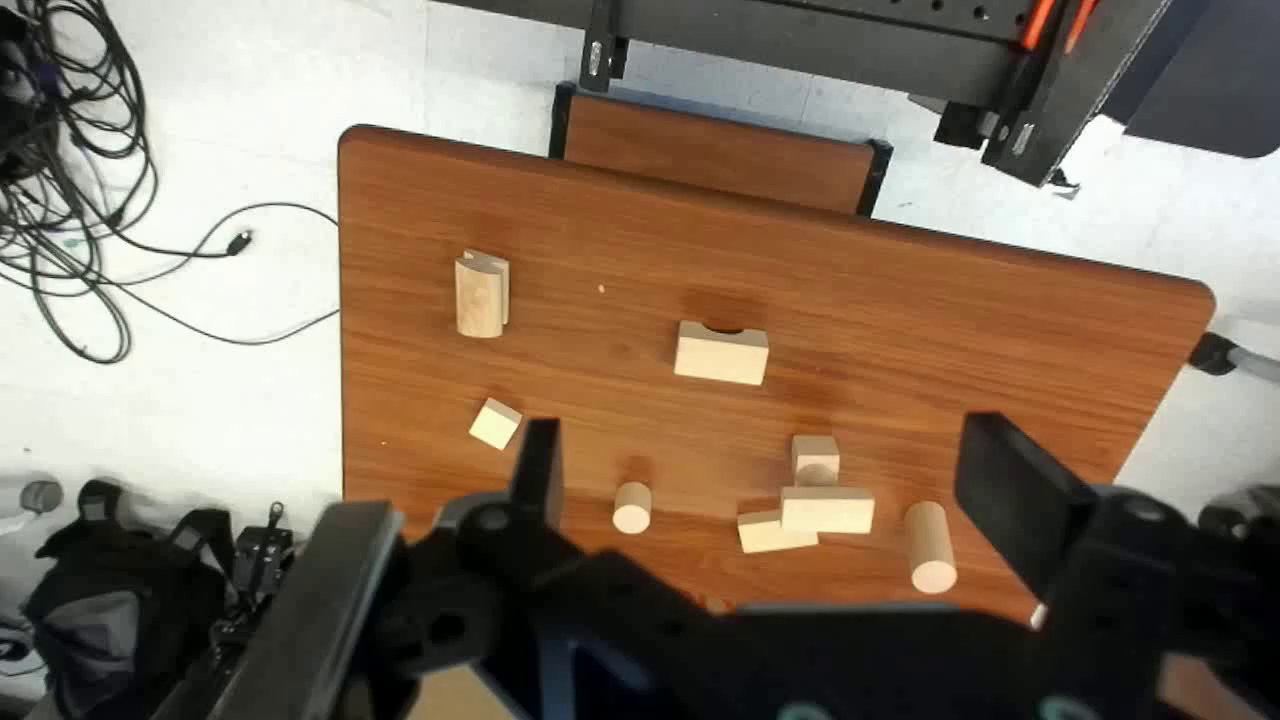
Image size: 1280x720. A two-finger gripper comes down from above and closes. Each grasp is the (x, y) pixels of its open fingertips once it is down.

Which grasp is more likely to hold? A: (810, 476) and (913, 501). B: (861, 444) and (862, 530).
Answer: B

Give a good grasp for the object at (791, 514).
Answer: [[768, 500], [878, 473]]

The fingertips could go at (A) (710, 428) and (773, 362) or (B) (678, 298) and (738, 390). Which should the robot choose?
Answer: B

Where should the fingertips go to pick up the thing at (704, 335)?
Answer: [[673, 320], [772, 361]]

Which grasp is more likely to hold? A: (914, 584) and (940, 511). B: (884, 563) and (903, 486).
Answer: A

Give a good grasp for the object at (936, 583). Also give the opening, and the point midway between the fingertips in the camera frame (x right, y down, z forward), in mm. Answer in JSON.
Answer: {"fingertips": [[890, 543], [958, 549]], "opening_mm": 52, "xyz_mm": [221, 144, 571]}

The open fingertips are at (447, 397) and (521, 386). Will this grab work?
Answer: No

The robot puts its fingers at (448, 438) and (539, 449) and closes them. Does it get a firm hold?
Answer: No

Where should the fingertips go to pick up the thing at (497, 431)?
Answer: [[466, 407], [528, 430]]

